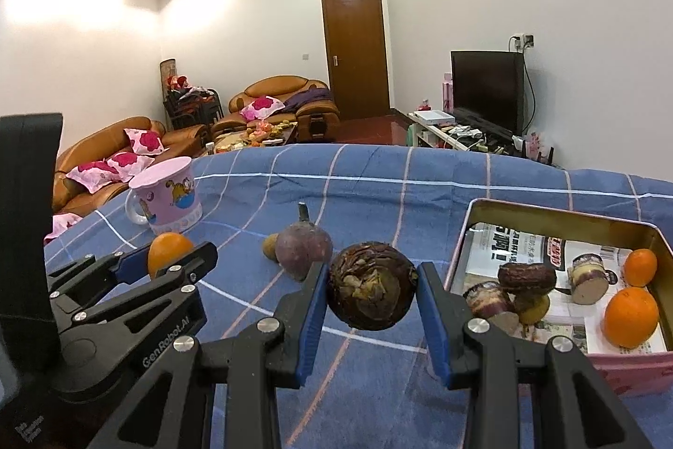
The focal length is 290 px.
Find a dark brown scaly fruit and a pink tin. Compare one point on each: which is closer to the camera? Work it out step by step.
Dark brown scaly fruit: pixel (371, 286), depth ≈ 10.4 cm
Pink tin: pixel (562, 219), depth ≈ 22.0 cm
Comparison: 10.4 < 22.0
Answer: dark brown scaly fruit
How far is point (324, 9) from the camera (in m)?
3.624
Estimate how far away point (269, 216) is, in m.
0.337
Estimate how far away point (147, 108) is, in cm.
316.9
